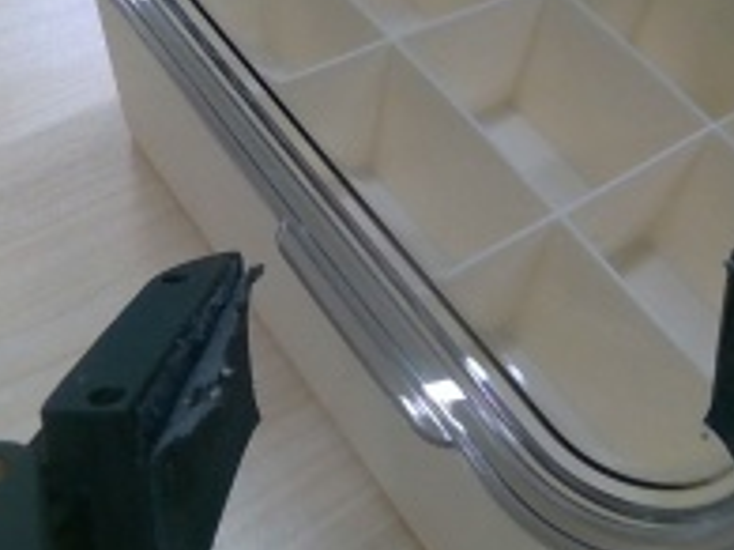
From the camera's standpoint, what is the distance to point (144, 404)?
7.1 cm

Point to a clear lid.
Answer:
(664, 88)

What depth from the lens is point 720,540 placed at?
108mm

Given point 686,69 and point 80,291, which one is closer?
point 80,291

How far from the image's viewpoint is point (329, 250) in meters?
0.128

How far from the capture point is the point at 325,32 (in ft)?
0.745

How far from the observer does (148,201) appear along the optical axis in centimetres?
22.8

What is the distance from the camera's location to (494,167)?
0.192m

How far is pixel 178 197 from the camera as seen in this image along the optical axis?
0.730 ft

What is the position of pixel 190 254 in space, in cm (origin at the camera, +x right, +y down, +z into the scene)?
(-4.7, -0.6, 22.0)

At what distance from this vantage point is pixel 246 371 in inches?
3.91

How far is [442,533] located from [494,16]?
0.137m

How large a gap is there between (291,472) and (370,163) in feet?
0.297

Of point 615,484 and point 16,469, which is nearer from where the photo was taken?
point 16,469

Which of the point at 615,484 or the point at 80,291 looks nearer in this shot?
the point at 615,484

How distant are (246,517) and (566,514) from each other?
0.316 feet

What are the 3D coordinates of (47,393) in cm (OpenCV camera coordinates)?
(-7.4, 2.8, 19.4)

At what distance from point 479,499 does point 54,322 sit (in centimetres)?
11.7
